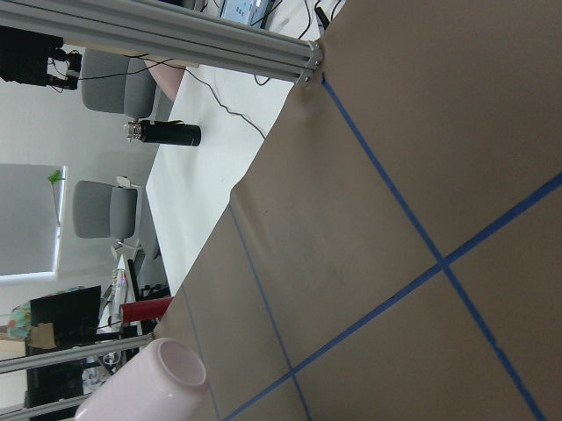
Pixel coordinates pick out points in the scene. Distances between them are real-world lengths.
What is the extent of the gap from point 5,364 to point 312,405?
1052 mm

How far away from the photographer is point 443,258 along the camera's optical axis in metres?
0.485

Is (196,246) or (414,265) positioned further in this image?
(196,246)

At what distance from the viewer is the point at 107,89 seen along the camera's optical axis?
2.563 m

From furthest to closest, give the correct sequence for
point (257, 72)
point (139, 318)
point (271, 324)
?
point (139, 318) → point (271, 324) → point (257, 72)

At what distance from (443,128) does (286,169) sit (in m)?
0.325

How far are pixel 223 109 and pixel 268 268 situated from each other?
0.585 metres

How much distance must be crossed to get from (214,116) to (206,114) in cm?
6.1

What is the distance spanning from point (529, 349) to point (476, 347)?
5.9 centimetres

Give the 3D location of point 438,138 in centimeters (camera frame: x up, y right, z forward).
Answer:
(8.5, 18.7, 48.6)

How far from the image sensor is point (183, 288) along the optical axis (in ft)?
3.975

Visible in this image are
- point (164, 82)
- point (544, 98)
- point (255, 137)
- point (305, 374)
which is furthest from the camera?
point (164, 82)

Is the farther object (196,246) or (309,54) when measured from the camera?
(196,246)

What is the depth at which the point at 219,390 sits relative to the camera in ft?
3.356

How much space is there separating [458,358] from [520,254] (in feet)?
0.476

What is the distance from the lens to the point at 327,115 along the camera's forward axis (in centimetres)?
65.1

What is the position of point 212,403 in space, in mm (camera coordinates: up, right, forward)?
(-508, -181, 1062)

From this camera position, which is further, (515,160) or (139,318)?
(139,318)

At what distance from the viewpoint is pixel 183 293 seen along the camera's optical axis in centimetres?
121.2

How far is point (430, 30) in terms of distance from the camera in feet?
1.612

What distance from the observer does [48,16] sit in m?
0.456

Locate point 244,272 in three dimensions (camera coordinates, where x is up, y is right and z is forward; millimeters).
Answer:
(-140, -83, 896)

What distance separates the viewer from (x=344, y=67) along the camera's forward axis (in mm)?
614
